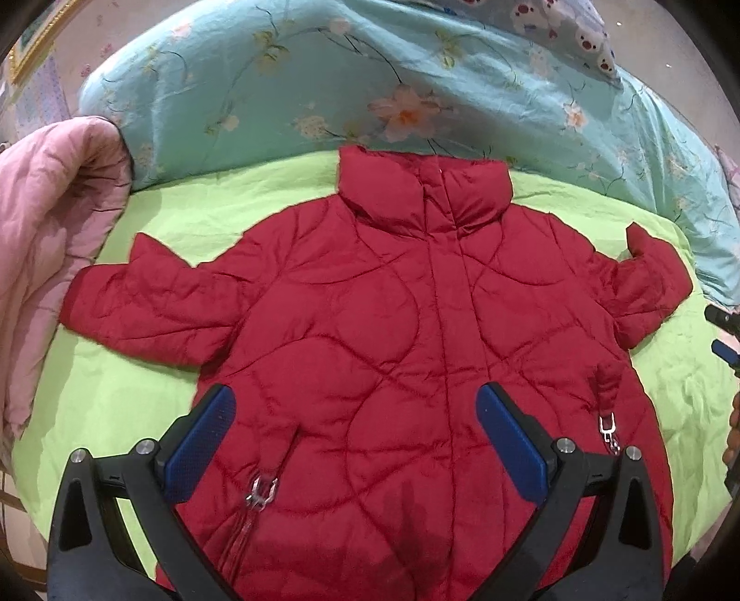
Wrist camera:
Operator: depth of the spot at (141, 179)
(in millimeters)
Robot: 428 mm
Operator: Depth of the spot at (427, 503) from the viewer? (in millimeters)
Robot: 180 mm
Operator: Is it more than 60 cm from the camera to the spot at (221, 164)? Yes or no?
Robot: No
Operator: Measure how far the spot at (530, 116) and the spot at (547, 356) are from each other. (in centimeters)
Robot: 37.9 cm
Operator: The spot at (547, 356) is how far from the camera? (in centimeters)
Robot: 23.1 cm
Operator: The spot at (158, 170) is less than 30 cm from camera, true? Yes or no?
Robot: No
